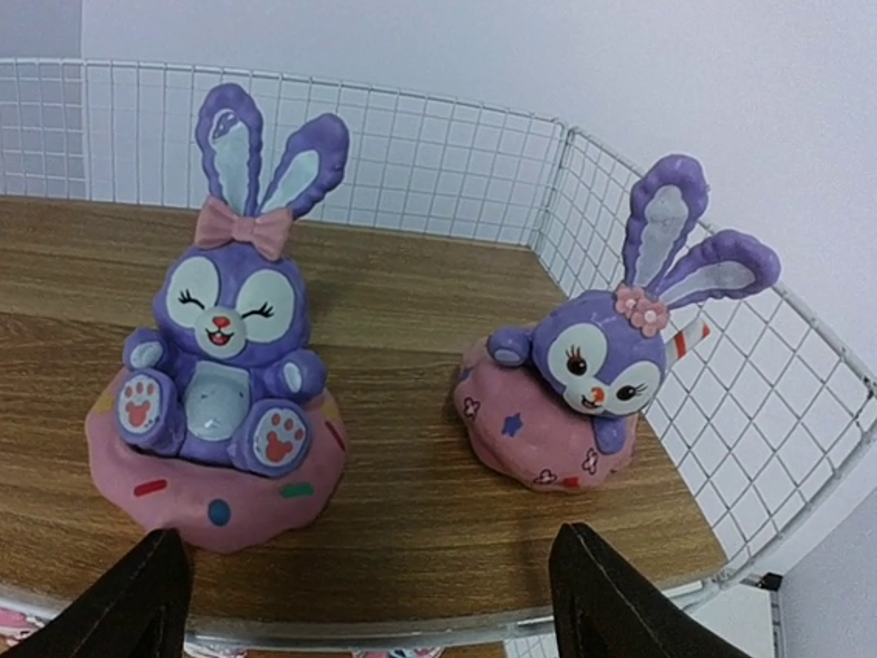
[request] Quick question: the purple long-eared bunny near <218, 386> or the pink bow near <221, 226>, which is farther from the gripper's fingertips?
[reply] The pink bow
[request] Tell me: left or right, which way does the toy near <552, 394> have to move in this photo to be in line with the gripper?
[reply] Left
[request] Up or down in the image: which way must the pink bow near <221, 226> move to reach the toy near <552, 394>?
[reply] Down
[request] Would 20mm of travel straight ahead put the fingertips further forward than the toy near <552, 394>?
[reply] Nope
